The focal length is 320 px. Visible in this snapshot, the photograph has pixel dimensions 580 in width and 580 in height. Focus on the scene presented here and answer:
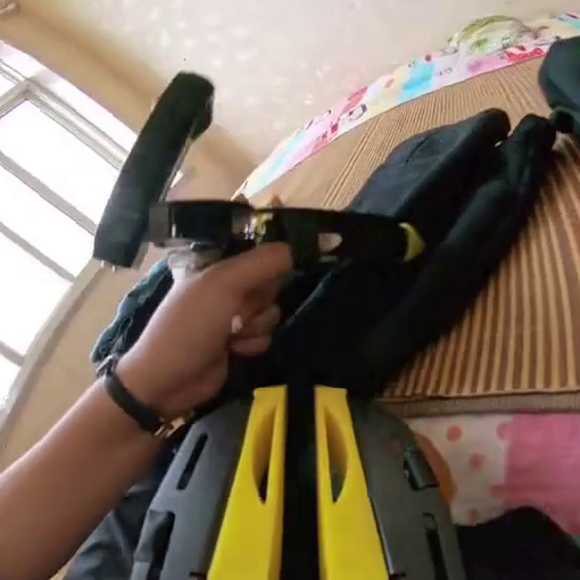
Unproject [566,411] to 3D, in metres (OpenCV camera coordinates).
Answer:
(0.124, 0.042, 0.102)

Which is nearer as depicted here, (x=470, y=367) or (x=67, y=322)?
(x=470, y=367)

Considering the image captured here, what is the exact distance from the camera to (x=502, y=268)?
184mm

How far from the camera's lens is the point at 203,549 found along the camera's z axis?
0.050 m

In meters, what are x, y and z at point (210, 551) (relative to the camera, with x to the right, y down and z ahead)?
(-0.018, 0.054, 0.050)

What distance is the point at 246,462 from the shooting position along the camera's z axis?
0.076 m

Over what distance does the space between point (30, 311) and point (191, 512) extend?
66.41 inches

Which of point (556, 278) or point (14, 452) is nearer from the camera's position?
point (556, 278)

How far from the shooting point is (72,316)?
1234 mm

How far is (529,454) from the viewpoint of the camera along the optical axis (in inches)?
3.98

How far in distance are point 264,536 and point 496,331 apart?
6.37 inches

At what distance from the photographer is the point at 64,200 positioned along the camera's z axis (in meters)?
1.479

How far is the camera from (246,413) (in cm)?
9.7

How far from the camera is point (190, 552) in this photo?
0.049m

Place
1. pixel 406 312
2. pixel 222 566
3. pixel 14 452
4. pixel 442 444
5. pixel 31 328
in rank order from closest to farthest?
pixel 222 566
pixel 442 444
pixel 406 312
pixel 14 452
pixel 31 328

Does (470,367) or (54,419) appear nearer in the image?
(470,367)

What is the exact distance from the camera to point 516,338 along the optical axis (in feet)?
0.471

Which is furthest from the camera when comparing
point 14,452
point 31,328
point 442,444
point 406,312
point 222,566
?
point 31,328

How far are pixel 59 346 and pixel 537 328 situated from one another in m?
1.531

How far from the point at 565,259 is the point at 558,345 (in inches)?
2.51

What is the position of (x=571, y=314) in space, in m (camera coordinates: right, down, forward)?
(0.145, -0.001, 0.129)

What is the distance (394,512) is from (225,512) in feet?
0.135

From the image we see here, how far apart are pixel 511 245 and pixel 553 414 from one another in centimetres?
12.5
